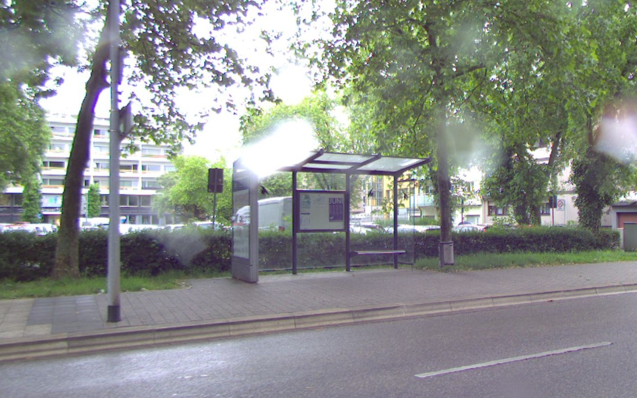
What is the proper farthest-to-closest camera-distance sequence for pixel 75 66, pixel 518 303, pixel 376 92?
pixel 75 66, pixel 376 92, pixel 518 303

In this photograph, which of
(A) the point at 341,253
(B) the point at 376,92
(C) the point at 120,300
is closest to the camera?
(C) the point at 120,300

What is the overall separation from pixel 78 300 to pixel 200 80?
25.7ft

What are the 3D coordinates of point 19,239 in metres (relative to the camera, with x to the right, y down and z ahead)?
(-6.51, 0.86, 12.37)

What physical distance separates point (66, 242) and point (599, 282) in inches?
454

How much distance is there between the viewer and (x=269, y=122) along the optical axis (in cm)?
4173

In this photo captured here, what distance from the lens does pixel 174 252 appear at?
45.4 ft

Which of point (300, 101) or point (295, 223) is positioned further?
point (300, 101)

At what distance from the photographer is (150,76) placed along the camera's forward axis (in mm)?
16170

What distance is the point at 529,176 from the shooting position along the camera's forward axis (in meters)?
24.8

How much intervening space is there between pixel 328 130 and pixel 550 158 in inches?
912

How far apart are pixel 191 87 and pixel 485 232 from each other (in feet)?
36.2

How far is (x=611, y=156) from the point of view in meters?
19.7

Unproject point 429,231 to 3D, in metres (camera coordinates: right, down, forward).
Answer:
(3.73, 1.02, 17.41)

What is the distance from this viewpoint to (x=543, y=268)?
13063mm

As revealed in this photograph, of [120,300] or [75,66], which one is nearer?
[120,300]

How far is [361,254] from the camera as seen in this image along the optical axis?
1621 cm

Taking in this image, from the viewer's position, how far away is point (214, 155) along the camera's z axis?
76.2 metres

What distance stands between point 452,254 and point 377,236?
8.21 feet

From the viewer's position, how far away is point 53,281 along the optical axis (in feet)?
36.1

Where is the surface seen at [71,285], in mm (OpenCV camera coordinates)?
(-4552, 1554, 10380)

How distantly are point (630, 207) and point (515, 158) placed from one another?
1738 cm
